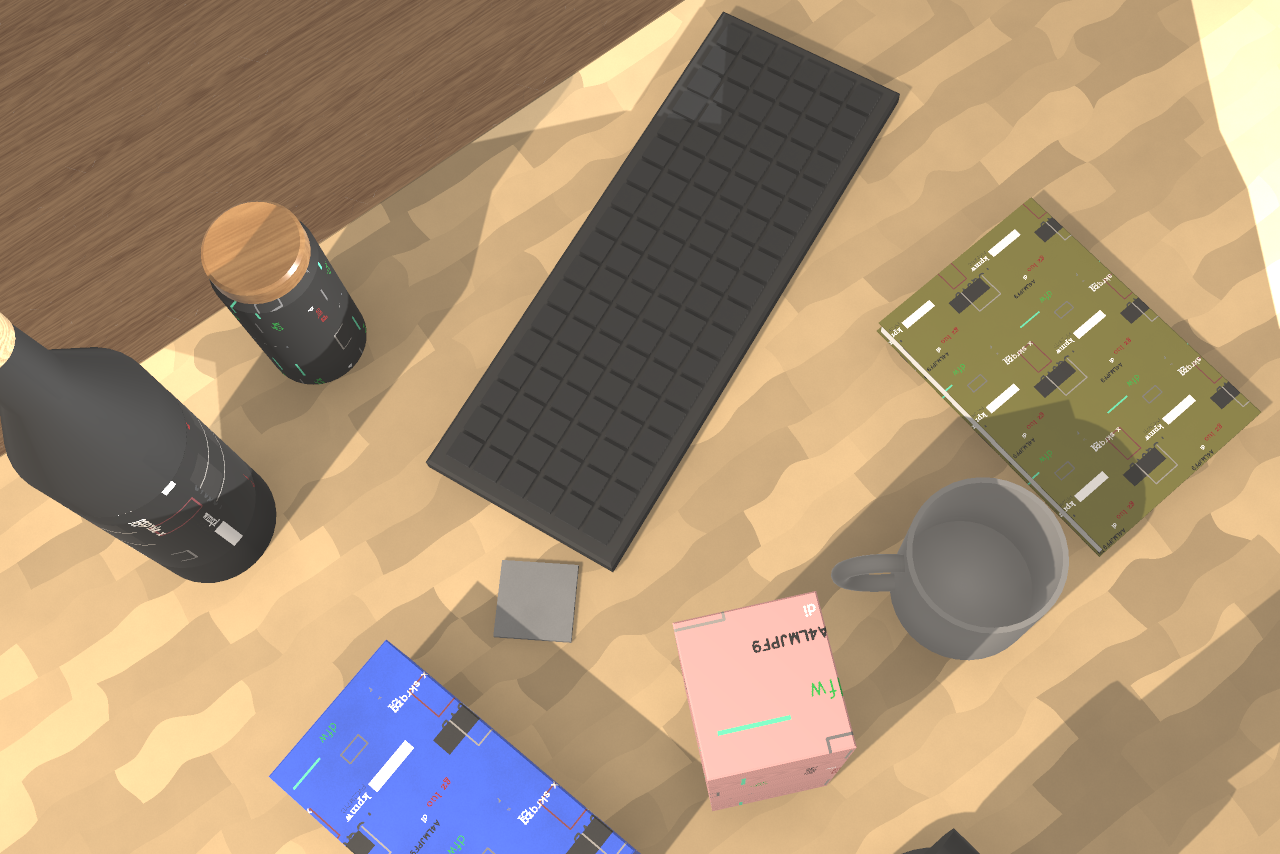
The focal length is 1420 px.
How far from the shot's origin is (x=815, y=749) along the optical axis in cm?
60.0

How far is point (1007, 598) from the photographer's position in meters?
0.809

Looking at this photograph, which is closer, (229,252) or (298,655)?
(229,252)

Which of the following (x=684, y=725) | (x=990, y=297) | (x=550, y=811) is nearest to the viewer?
(x=550, y=811)

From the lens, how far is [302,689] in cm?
82.0

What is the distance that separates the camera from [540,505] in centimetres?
82.9

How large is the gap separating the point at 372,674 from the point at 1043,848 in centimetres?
37.3

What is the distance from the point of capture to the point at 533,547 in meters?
0.839

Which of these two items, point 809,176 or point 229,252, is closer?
point 229,252

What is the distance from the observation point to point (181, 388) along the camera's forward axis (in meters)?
0.885

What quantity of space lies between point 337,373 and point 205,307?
34.73 inches

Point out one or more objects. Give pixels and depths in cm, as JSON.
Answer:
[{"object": "keyboard", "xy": [663, 290], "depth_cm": 86.9}, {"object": "book", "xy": [1067, 374], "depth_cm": 84.0}]

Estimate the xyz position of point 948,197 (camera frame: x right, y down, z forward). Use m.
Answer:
(0.195, -0.145, 0.897)

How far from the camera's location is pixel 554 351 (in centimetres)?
86.0

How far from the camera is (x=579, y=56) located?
5.777 feet

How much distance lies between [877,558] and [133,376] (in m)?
0.385

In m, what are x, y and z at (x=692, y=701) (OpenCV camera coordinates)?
(0.023, 0.118, 0.610)

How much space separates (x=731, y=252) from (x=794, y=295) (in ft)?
0.156
